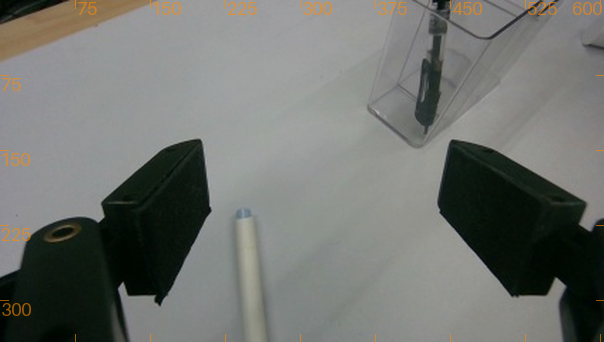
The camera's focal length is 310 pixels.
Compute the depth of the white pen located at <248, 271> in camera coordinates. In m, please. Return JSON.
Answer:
{"value_m": 0.193}
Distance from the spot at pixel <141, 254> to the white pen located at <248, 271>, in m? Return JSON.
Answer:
{"value_m": 0.129}
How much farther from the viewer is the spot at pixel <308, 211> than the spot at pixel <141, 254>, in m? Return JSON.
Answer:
{"value_m": 0.149}
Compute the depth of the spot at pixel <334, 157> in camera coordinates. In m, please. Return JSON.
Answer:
{"value_m": 0.244}
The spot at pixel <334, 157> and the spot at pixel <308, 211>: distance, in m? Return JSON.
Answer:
{"value_m": 0.050}
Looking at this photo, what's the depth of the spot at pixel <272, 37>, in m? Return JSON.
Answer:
{"value_m": 0.318}
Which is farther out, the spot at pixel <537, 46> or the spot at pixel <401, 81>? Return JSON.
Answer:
{"value": "spot at pixel <537, 46>"}
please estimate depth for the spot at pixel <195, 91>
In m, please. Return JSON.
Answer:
{"value_m": 0.279}
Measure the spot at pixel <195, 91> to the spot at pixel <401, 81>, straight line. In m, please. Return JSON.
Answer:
{"value_m": 0.177}
